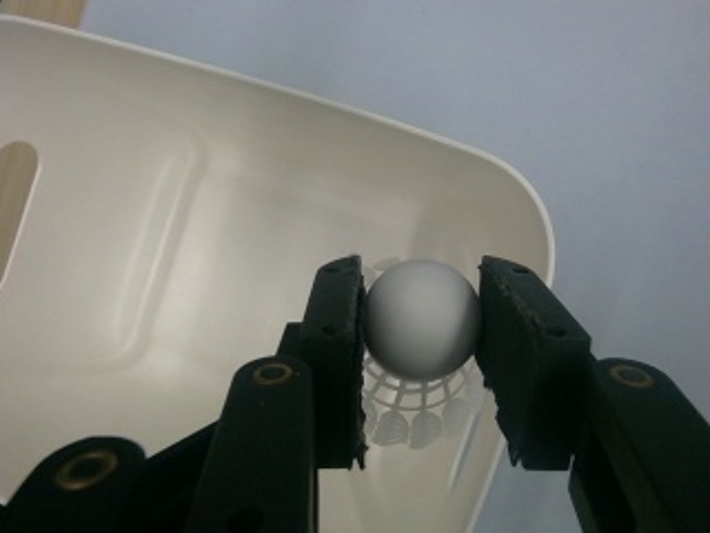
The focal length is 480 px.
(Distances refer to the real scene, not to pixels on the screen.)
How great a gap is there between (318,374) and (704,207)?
0.295m

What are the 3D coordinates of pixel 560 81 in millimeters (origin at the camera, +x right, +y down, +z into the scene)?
(129, -116, 294)

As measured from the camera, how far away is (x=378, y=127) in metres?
0.171

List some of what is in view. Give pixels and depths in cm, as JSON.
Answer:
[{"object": "white shuttlecock", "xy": [420, 323], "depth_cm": 9.6}]

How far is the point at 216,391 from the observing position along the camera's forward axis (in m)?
0.331

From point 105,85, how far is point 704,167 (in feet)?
1.106

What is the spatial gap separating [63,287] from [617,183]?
343mm

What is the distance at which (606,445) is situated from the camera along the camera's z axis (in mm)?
61

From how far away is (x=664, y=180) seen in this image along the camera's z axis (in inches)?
10.99

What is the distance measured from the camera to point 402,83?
31.6 centimetres

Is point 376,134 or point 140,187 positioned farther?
point 140,187

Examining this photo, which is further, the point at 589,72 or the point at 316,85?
the point at 316,85

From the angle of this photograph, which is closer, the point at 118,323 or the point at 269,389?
the point at 269,389

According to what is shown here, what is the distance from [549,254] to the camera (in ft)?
0.491

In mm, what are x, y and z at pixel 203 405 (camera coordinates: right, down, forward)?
(-102, 94, 331)

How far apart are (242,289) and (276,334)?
0.038m

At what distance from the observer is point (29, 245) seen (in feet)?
0.886

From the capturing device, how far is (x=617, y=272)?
0.930 feet
